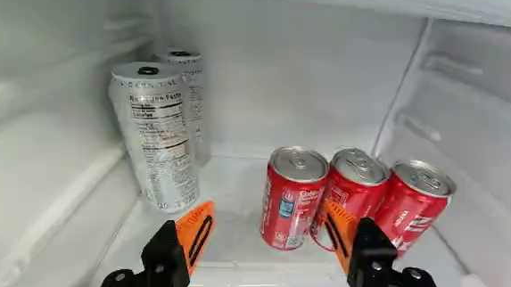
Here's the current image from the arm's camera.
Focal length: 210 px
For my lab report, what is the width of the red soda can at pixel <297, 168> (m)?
roughly 0.052m
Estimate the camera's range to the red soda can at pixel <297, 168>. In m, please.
Approximately 0.189m.
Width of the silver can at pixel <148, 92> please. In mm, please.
roughly 58mm
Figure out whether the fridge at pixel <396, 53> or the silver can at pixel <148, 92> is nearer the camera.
The silver can is closer to the camera.
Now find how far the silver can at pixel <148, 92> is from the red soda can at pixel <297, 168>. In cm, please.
14.1cm or so.
